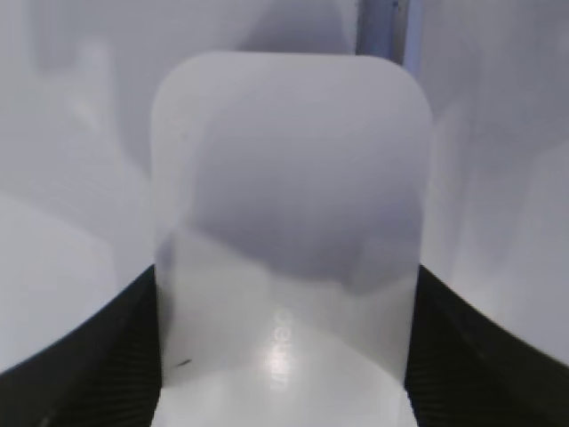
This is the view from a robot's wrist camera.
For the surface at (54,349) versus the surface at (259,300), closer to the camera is the surface at (54,349).
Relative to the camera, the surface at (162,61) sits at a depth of 12.8 centimeters.
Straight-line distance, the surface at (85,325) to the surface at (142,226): 6.0 centimeters.
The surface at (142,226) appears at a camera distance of 14.3 centimeters.
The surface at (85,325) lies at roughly 8.6 centimeters from the camera.
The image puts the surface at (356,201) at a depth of 10.1 centimeters.
